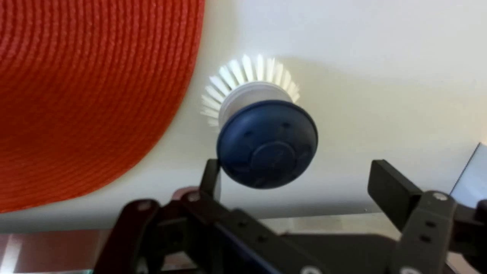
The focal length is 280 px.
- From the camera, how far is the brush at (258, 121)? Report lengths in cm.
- 14.0 cm.
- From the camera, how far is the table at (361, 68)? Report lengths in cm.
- 21.2 cm.
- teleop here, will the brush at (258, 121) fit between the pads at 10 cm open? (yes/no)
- Yes.
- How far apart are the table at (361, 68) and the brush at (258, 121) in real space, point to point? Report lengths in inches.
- 4.6 in.
